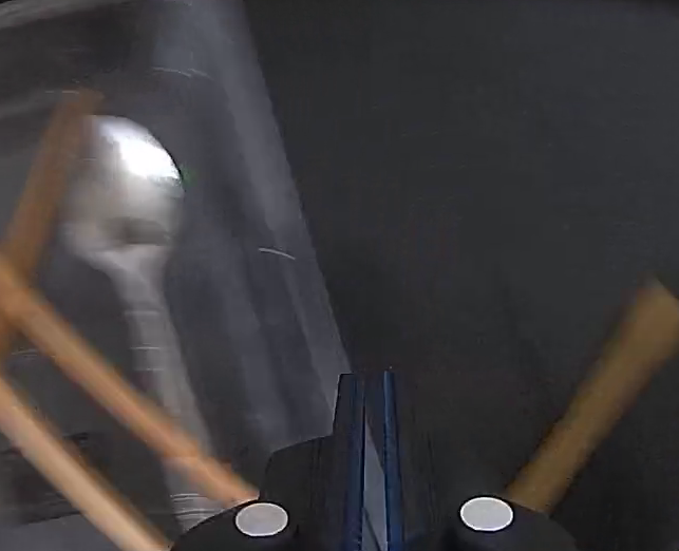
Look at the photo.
What's the depth of the surface at (574, 326) in this frame?
Answer: 11 in or so.
depth of the surface at (538, 327)
Answer: Maybe 10 in.
Please report the distance between the lens and the surface at (574, 381).
Answer: It's 10 in away.
how far away is the surface at (505, 345) from the camera in this shot
Answer: 10 in.
Is the surface at (457, 352) nearer the camera than the surface at (569, 87), or is it the reverse?
Answer: The surface at (457, 352) is nearer.
Next, the distance between the surface at (505, 345) and the surface at (569, 87).
Answer: It's about 6 in.
